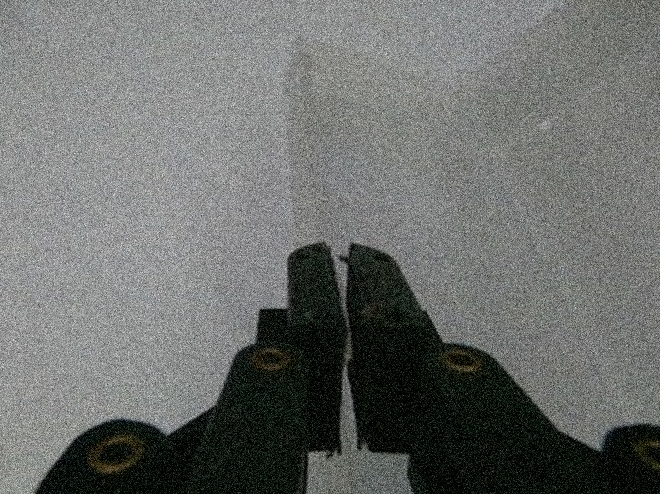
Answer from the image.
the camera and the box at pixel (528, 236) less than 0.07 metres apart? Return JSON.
{"estimate": false}
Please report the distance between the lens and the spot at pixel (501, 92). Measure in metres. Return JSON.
{"estimate_m": 0.189}
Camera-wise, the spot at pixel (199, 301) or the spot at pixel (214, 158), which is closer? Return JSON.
{"estimate": "spot at pixel (199, 301)"}
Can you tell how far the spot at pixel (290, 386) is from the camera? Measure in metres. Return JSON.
{"estimate_m": 0.066}
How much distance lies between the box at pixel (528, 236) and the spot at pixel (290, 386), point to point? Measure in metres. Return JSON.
{"estimate_m": 0.129}
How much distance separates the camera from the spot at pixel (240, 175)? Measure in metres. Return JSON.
{"estimate_m": 0.192}
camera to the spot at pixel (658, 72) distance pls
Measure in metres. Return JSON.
{"estimate_m": 0.138}
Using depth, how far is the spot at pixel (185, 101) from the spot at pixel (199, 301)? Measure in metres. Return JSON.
{"estimate_m": 0.096}
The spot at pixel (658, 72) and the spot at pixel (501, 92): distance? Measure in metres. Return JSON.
{"estimate_m": 0.057}
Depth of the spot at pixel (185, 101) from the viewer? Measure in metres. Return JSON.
{"estimate_m": 0.206}
